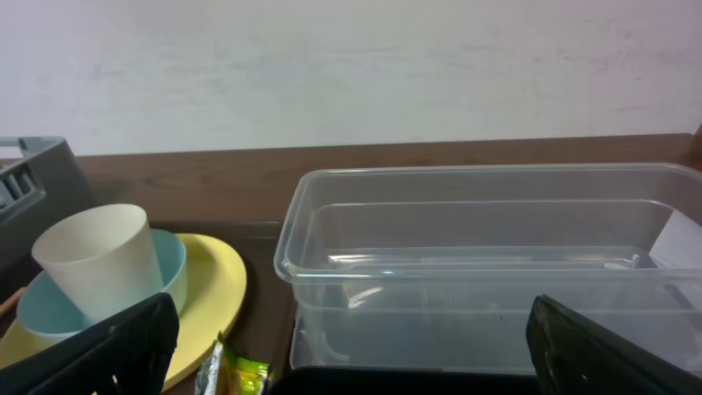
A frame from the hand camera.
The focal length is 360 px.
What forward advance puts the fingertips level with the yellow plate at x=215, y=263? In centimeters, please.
21.7
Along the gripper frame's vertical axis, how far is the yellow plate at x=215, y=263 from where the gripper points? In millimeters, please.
down by 134
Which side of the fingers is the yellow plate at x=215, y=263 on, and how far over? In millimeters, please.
left by 131
